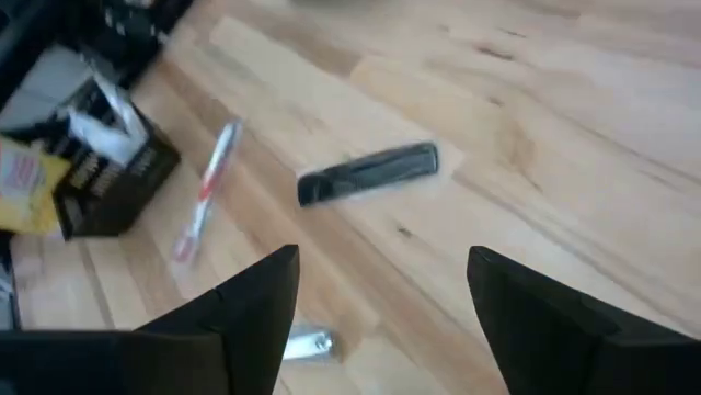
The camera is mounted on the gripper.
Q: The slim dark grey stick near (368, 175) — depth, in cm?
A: It's roughly 29.6 cm from the lens.
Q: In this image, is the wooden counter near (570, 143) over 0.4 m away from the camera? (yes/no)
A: No.
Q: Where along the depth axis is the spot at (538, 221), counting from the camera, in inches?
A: I'd estimate 8.9 in.
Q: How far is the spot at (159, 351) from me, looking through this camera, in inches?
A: Roughly 1.7 in.
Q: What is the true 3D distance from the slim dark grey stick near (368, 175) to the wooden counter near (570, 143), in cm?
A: Just about 14.5 cm.
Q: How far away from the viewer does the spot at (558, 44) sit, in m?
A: 0.259 m from the camera.
